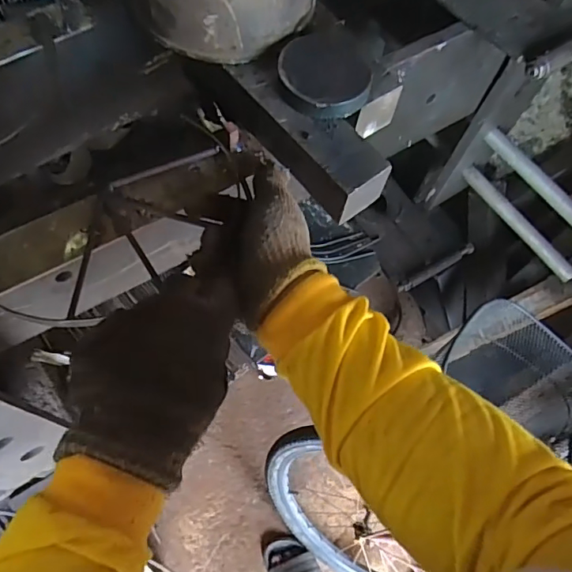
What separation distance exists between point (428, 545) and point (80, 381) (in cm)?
23.6

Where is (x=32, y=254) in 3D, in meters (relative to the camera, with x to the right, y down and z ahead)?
(-0.200, -0.025, 0.393)

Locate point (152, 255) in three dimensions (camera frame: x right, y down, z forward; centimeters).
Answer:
(-14.6, -3.3, 54.5)

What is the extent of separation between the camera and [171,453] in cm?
29.8

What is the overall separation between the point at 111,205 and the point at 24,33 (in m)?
0.224

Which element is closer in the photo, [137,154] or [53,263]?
[53,263]

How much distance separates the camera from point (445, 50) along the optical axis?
1.821 feet

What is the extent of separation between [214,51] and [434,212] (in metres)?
0.969

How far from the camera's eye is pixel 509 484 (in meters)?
0.275

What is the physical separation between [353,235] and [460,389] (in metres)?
0.770

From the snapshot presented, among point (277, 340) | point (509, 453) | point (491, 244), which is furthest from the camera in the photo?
point (491, 244)

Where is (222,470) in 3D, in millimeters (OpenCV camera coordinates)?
(-159, 462, 1245)

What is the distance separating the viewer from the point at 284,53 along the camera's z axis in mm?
418

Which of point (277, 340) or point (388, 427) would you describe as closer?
point (388, 427)

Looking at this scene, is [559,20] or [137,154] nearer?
[559,20]

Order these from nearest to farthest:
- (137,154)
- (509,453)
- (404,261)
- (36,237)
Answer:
(509,453)
(36,237)
(404,261)
(137,154)

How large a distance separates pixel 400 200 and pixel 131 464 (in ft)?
3.115

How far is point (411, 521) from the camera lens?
30.4cm

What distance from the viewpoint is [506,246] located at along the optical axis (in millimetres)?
1157

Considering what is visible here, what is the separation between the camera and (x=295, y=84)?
41.2cm

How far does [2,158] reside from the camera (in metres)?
0.577

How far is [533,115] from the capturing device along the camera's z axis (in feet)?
3.485

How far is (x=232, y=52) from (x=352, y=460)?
34.2cm
